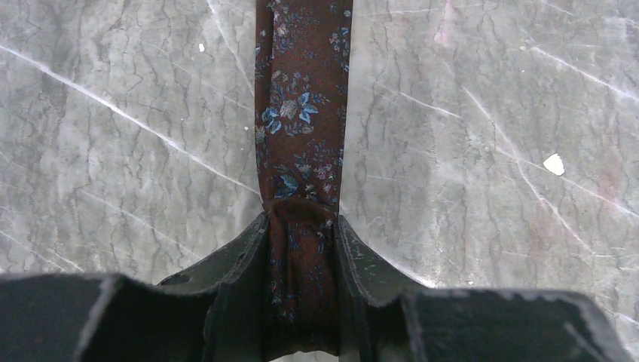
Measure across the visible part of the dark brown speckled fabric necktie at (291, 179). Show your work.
Physical size ≈ 3.7 cm
Opposite edges: (259, 179), (340, 180)
Apparent size = √((340 - 259)² + (180 - 179)²) = 81 px
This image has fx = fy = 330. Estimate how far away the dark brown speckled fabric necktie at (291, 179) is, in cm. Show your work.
Depth = focal length · physical size / apparent size = 330 · 3.7 / 81 = 15.1 cm
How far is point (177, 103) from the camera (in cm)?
16.2
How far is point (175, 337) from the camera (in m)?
0.041
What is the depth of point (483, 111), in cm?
15.7
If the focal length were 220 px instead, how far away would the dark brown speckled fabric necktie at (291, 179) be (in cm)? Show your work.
Depth = focal length · physical size / apparent size = 220 · 3.7 / 81 = 10.0 cm
